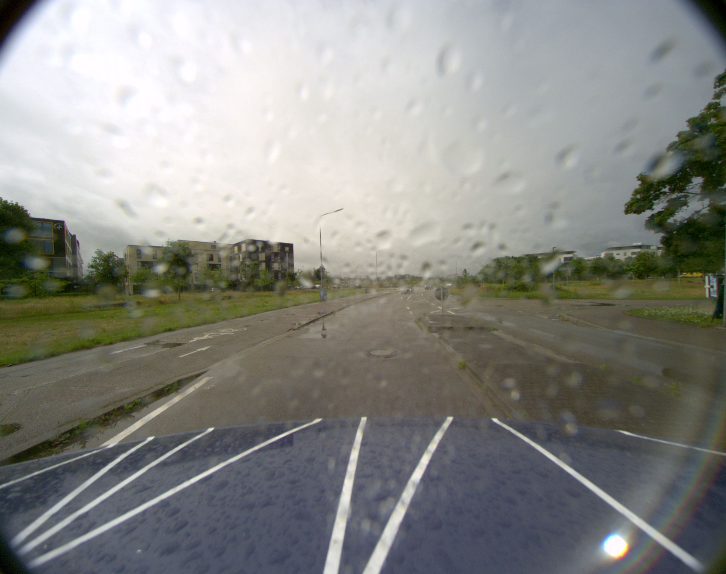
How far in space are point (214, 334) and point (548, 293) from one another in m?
31.4

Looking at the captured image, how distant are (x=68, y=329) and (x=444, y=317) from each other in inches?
627

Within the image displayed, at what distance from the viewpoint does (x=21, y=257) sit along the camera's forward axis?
1525cm

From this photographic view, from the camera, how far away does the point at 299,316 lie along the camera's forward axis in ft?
44.0

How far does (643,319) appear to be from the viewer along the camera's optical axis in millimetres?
9550

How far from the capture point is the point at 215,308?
774 inches

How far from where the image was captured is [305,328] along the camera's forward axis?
9.90m

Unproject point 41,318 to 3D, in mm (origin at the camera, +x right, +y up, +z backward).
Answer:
(-19688, -1755, -15517)

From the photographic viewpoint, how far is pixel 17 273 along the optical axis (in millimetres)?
14893

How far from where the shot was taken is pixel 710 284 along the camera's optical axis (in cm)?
1194

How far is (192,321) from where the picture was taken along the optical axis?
11915 millimetres

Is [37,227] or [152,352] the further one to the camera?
[37,227]

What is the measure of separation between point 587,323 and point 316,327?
1034cm

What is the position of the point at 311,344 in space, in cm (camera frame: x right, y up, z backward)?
(-150, -154, -720)

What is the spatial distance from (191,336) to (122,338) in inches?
76.1

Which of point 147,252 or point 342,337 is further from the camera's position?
point 147,252

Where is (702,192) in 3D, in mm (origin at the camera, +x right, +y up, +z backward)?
(16840, 4812, -12709)

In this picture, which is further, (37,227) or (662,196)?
(37,227)

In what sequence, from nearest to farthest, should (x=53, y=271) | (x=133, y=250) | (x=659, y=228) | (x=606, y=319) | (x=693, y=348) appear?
(x=693, y=348) < (x=606, y=319) < (x=659, y=228) < (x=53, y=271) < (x=133, y=250)

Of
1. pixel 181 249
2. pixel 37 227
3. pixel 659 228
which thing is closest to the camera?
pixel 659 228

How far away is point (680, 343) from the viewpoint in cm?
655

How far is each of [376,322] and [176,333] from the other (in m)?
7.40

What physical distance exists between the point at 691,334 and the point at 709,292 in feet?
28.3
